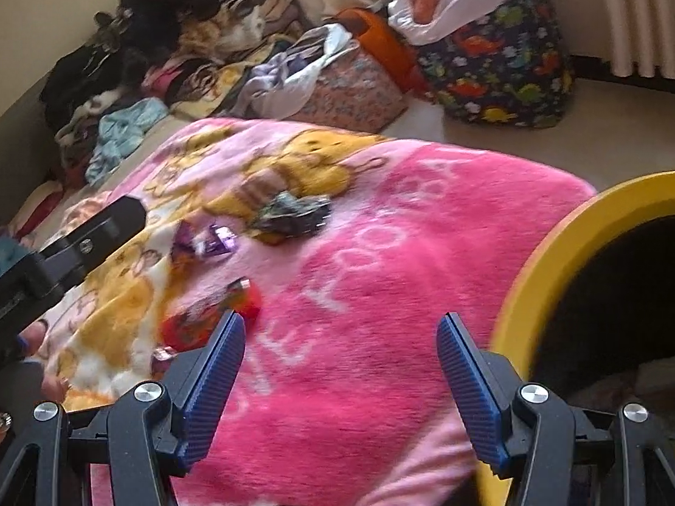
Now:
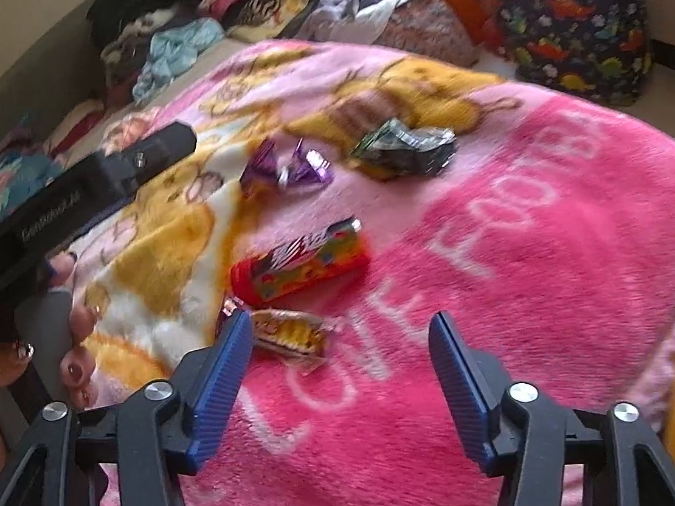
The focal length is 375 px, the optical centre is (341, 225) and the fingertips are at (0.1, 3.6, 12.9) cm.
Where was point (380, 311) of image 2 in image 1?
[266, 345]
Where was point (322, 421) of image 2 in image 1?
[224, 427]
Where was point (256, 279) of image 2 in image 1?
[178, 331]
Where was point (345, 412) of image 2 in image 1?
[239, 419]
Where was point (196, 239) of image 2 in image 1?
[139, 305]
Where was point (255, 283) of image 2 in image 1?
[178, 334]
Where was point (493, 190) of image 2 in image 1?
[355, 240]
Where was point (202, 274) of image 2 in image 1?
[144, 332]
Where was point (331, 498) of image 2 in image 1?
[231, 483]
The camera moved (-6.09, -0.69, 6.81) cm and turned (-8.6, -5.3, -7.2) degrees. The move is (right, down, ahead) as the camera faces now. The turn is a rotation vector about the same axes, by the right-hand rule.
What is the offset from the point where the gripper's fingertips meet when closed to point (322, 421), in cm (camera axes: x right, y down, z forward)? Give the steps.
In image 1: (224, 427)
Lens distortion: too large to triangulate
Depth by eye ≈ 16.7 cm
Right of the camera ≈ -0.9 cm
Down from the camera ≈ 9.7 cm
Offset = (right, down, depth) − fingertips = (-0.9, 9.7, 16.7) − (0.1, 3.6, 12.9) = (-1.0, 6.1, 3.8) cm
Is that point where the fingertips would close? no
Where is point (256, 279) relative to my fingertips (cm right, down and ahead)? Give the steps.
In image 1: (178, 331)
Lens distortion: too large to triangulate
Depth by eye ≈ 23.1 cm
Right of the camera ≈ -5.4 cm
Down from the camera ≈ 3.4 cm
Offset = (right, down, depth) − fingertips = (-5.4, 3.4, 23.1) − (0.1, 3.6, 12.9) = (-5.5, -0.2, 10.2) cm
Is that point where the fingertips would close? no
